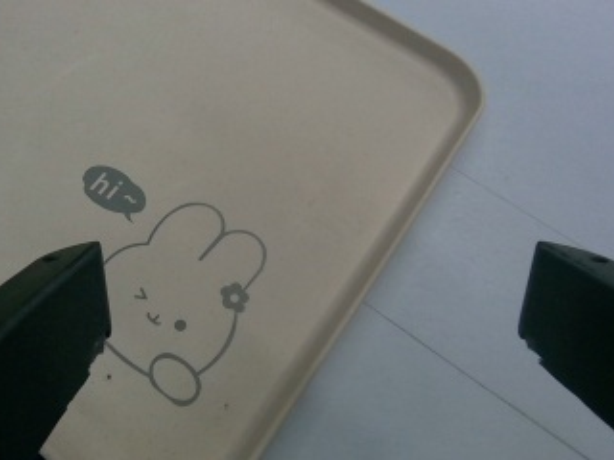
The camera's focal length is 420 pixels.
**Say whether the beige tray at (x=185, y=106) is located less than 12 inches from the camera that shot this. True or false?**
True.

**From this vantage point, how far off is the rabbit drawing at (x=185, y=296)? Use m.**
0.169 metres.

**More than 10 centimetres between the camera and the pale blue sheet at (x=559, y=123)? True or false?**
True.

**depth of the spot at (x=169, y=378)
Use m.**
0.155 metres.

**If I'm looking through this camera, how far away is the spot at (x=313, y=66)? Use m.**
0.230 metres.

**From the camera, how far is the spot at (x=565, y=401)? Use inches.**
7.1 inches.

